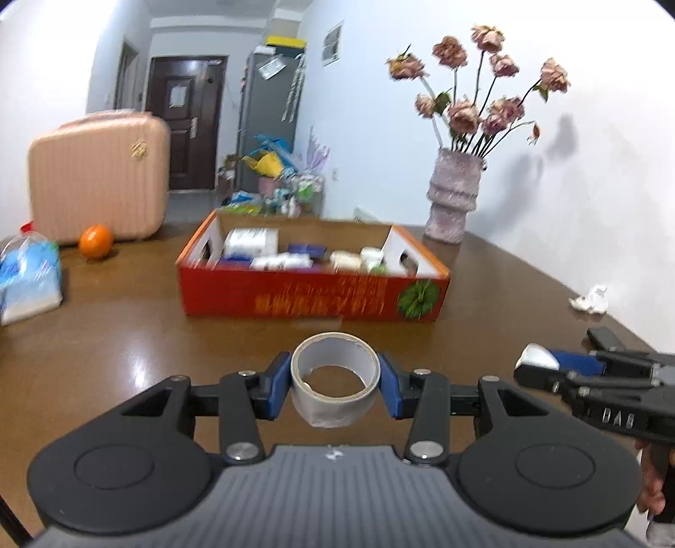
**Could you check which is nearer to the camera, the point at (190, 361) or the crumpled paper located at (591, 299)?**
The point at (190, 361).

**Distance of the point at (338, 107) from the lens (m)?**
1.9m.

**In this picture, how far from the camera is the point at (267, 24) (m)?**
3.0m.

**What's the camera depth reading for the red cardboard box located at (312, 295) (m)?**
0.3m.

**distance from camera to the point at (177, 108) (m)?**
3.6m.

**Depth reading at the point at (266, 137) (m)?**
2.6m.

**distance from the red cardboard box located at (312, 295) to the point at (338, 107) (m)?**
2.0m.

